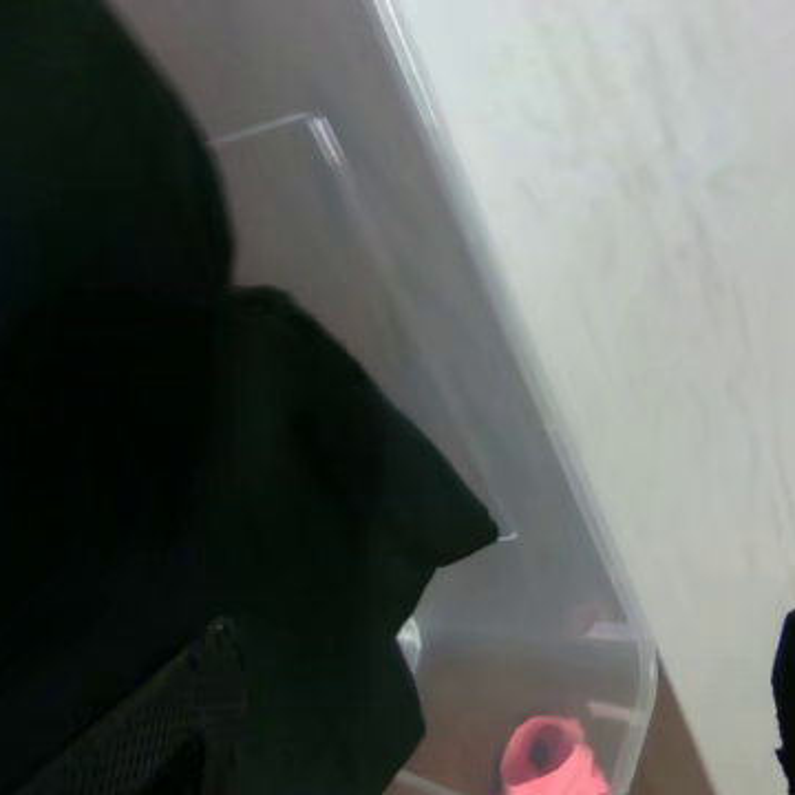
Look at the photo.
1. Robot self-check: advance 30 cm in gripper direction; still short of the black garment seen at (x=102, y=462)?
No.
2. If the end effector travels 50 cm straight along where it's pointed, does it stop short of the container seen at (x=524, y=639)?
No.
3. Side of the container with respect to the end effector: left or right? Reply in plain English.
Right, I think.
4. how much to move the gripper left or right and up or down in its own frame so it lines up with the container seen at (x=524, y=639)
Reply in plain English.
In gripper coordinates, pointing the fingers straight at the container seen at (x=524, y=639) calls for a shift of 1.7 cm to the right and 19.6 cm down.
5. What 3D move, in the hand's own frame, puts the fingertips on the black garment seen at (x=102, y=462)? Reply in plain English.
It's 11.3 cm to the left, 3.6 cm down and 10.8 cm forward.
